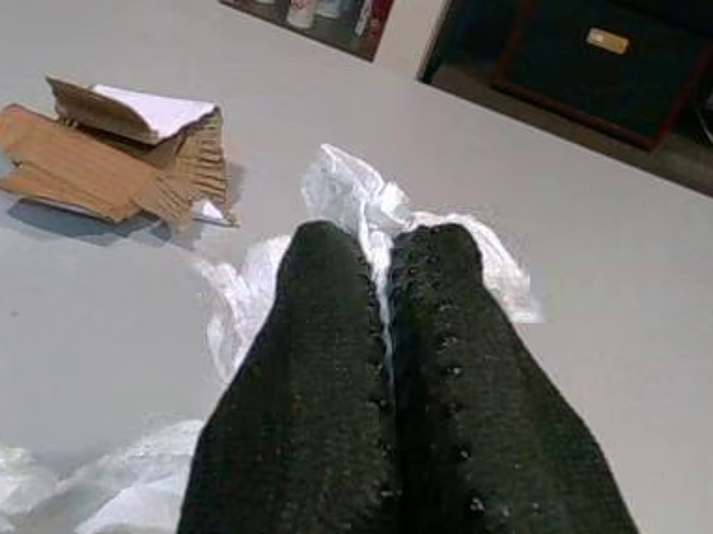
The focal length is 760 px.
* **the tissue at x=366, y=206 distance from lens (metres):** 0.11
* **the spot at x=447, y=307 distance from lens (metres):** 0.08
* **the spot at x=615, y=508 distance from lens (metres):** 0.06
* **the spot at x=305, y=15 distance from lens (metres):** 1.03
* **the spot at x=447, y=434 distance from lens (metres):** 0.06
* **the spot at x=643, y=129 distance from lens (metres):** 0.99
